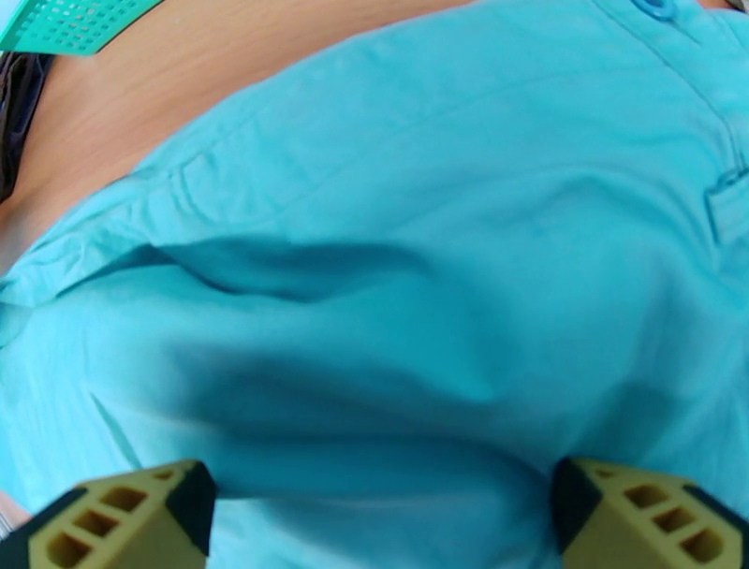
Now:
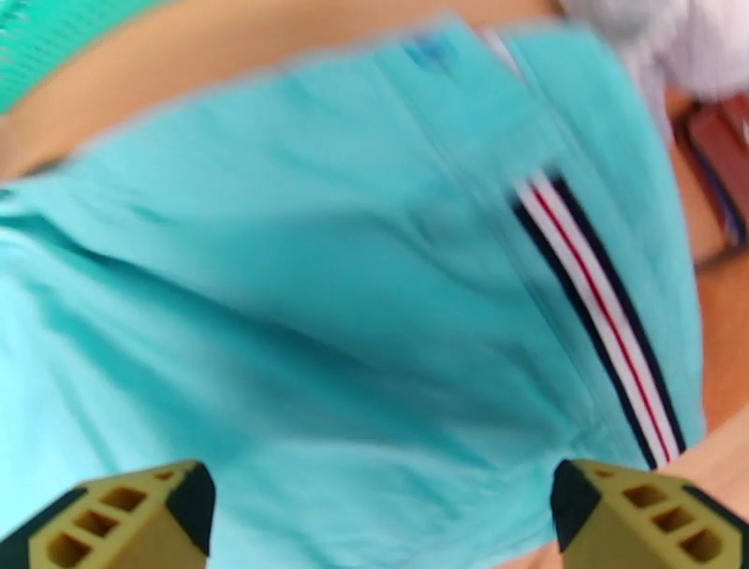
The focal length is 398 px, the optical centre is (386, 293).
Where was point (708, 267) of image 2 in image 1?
out of view
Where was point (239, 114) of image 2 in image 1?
[386, 27]
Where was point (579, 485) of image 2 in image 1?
on the gripper
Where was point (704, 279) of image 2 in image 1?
out of view
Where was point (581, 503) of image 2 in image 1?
on the gripper
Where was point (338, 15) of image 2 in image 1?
out of view
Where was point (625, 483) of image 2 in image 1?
on the gripper
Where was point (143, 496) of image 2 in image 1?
on the gripper
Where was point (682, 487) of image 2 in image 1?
on the gripper
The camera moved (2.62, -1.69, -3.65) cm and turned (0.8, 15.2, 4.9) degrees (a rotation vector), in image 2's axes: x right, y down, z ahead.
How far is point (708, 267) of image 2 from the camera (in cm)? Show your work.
Match in image 1: out of view, so can't triangulate
Depth: about 14.9 cm
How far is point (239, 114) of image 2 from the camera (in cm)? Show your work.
Match in image 1: (386, 27)
Lens distortion: too large to triangulate
Depth: about 15.9 cm
